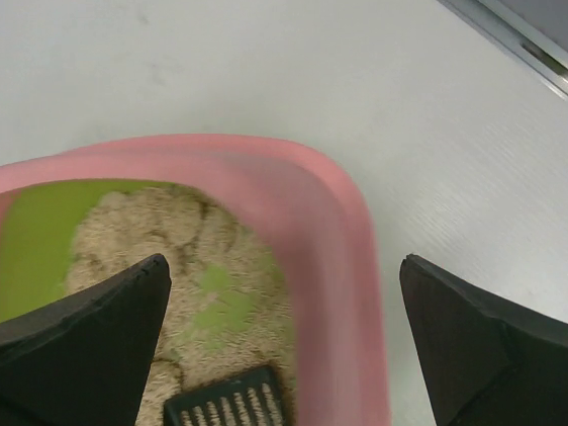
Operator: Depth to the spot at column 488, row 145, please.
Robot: 27.5 centimeters
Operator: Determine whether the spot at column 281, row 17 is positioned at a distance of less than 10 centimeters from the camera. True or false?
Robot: False
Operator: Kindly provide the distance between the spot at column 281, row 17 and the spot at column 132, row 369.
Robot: 29.4 centimeters
